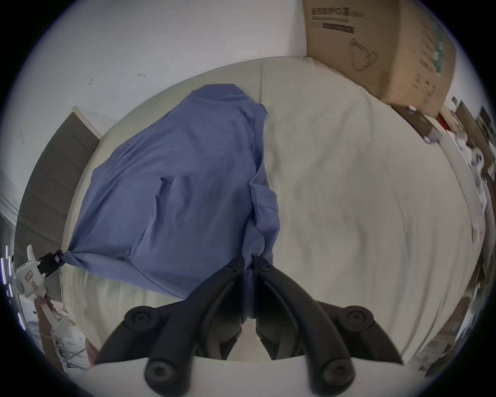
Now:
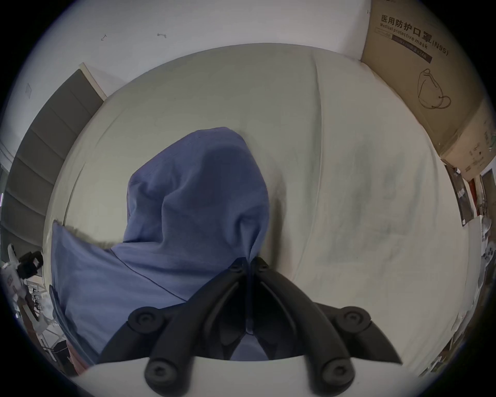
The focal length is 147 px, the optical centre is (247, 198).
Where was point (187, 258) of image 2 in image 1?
[190, 180]
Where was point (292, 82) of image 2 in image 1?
[242, 90]
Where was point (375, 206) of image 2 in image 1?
[297, 133]
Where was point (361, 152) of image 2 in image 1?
[285, 112]
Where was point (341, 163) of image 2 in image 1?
[270, 121]
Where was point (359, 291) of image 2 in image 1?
[299, 174]
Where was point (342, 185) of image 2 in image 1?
[271, 129]
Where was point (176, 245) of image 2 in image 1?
[184, 176]
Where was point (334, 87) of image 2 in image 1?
[271, 84]
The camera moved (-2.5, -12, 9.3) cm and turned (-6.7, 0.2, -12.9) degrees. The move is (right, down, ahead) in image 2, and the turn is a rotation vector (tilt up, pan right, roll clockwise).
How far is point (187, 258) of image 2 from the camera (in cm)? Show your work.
Same point in image 1: (190, 180)
Lens distortion: too large to triangulate
Estimated depth: about 10.9 cm
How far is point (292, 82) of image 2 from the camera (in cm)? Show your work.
Same point in image 1: (242, 90)
Lens distortion: too large to triangulate
Estimated depth: about 20.1 cm
